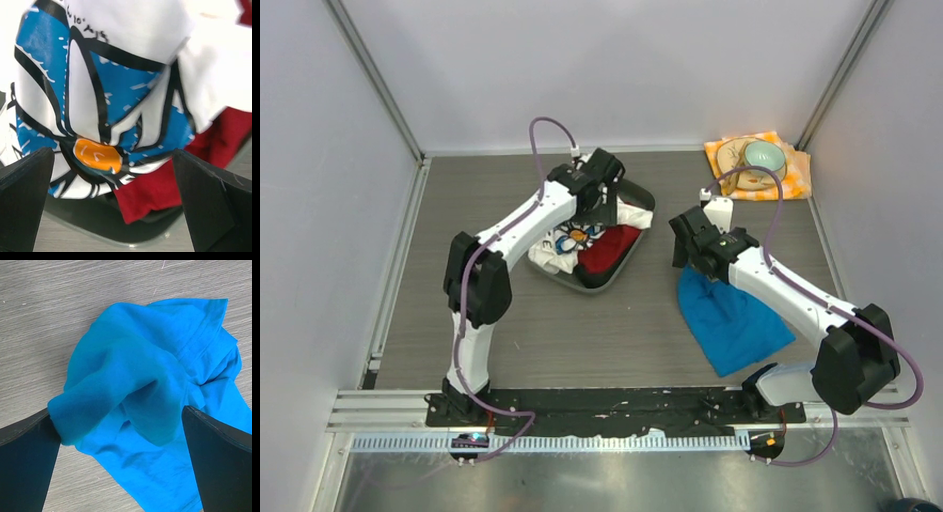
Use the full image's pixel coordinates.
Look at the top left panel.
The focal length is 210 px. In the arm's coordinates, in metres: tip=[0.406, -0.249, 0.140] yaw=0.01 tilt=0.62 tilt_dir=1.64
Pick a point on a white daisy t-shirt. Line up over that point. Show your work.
White daisy t-shirt: at (107, 79)
Where the gripper would land: (114, 143)
Gap right in the picture ≈ -0.004 m
Gap up in the picture ≈ 0.051 m
Picture right, in the arm's axes = (cos(yaw), sin(yaw)) = (cos(0.01), sin(0.01)) = (1.000, 0.010)
Picture up, in the arm's axes = (-sin(yaw), cos(yaw)) = (-0.010, 1.000)
Move = gap right × picture right + gap up × picture up = -0.004 × (1.000, 0.010) + 0.051 × (-0.010, 1.000) = (-0.005, 0.051) m
Target = tip + move = (0.406, -0.249) + (-0.005, 0.051) = (0.401, -0.198) m
Distance to move = √((-0.005)² + 0.051²) = 0.051 m
Lined up to begin with (within 0.02 m)? 0.051 ≥ 0.02, so no
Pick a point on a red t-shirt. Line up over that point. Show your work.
Red t-shirt: at (148, 193)
Where the gripper would land: (114, 143)
Gap right in the picture ≈ 0.035 m
Gap up in the picture ≈ -0.070 m
Picture right, in the arm's axes = (cos(yaw), sin(yaw)) = (cos(0.01), sin(0.01)) = (1.000, 0.010)
Picture up, in the arm's axes = (-sin(yaw), cos(yaw)) = (-0.010, 1.000)
Move = gap right × picture right + gap up × picture up = 0.035 × (1.000, 0.010) + (-0.070) × (-0.010, 1.000) = (0.036, -0.070) m
Target = tip + move = (0.406, -0.249) + (0.036, -0.070) = (0.442, -0.319) m
Distance to move = √(0.036² + (-0.070)²) = 0.079 m
Lined up to begin with (within 0.02 m)? 0.079 ≥ 0.02, so no
